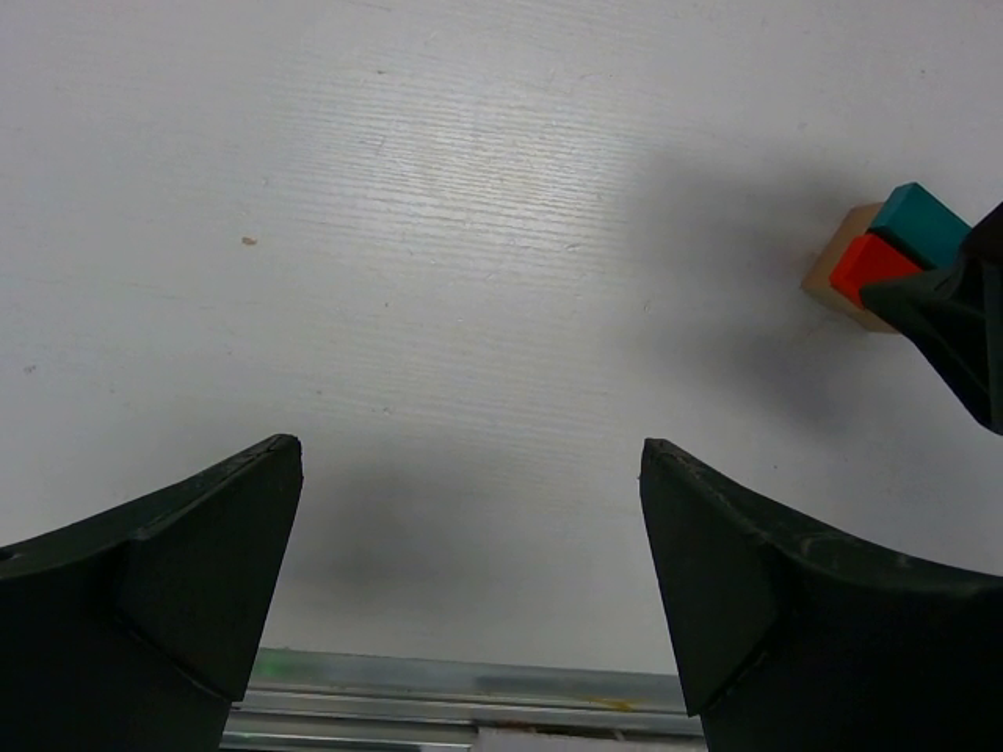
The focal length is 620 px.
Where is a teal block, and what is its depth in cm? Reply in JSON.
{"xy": [914, 223], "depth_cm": 28.7}
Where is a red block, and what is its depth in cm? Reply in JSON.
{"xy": [869, 262], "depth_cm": 28.9}
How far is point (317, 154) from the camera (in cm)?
29.2
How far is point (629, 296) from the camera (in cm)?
31.5
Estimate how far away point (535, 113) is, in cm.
29.9
